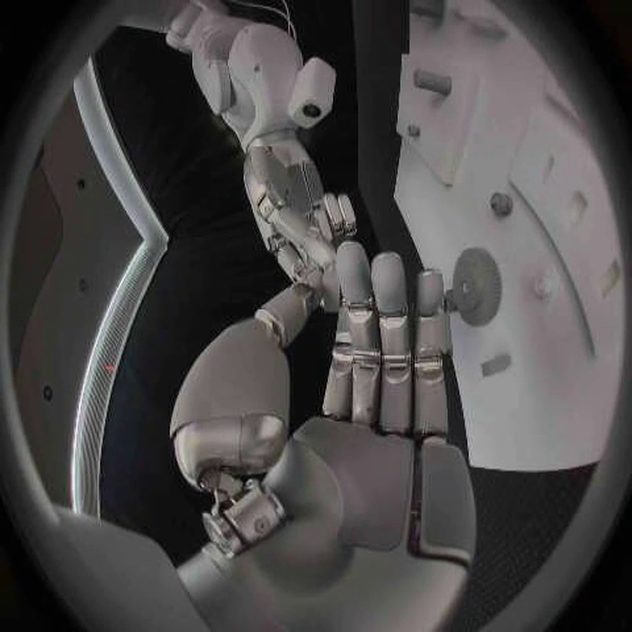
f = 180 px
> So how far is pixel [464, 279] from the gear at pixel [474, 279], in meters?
It's about 0.013 meters.
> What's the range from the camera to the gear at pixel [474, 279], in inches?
Looks like 5.1 inches.
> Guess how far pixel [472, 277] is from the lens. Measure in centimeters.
About 13.1 centimeters from the camera.
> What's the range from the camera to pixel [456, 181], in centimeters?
Looks like 13.6 centimeters.
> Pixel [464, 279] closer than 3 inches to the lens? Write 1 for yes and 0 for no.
0
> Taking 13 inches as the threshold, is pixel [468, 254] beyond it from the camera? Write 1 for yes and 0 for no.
0
